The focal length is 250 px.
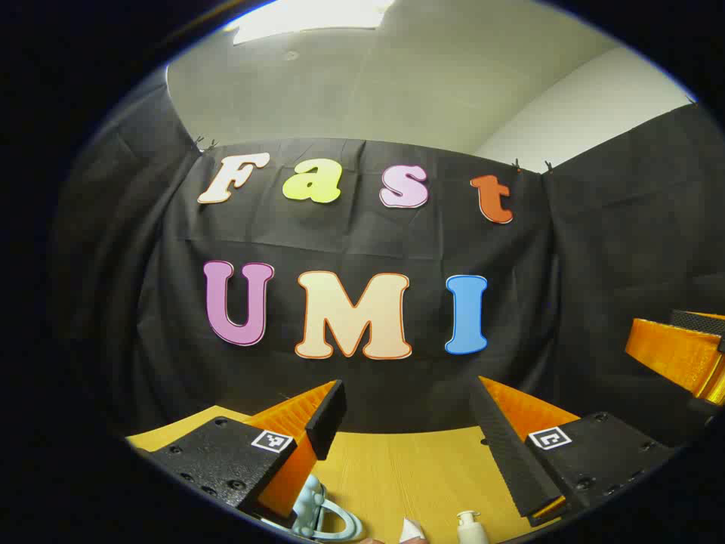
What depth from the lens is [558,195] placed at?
74.2 cm

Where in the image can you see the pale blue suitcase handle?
(322, 514)

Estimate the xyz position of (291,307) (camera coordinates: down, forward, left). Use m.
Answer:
(0.118, 0.704, 0.216)

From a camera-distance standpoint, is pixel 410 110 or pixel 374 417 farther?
pixel 410 110

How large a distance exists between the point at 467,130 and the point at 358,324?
257.5 cm

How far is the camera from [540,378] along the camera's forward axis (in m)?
0.587

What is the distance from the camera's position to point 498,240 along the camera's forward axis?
797 mm

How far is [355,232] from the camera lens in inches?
31.63

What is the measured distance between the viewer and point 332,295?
71.1 centimetres

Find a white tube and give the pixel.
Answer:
(410, 530)

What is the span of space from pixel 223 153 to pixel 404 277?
46.58 inches

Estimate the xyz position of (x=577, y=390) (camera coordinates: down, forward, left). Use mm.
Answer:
(466, 473, -697)

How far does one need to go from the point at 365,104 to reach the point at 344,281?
2.207 m

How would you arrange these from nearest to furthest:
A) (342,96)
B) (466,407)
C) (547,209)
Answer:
(466,407)
(547,209)
(342,96)

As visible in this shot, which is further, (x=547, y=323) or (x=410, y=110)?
(x=410, y=110)

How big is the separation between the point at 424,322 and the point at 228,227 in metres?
0.783

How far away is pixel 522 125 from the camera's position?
1.510m

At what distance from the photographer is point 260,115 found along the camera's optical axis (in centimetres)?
186.0

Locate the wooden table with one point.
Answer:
[408, 468]

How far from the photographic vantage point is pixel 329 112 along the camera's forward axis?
6.347 ft

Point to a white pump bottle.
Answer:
[470,527]
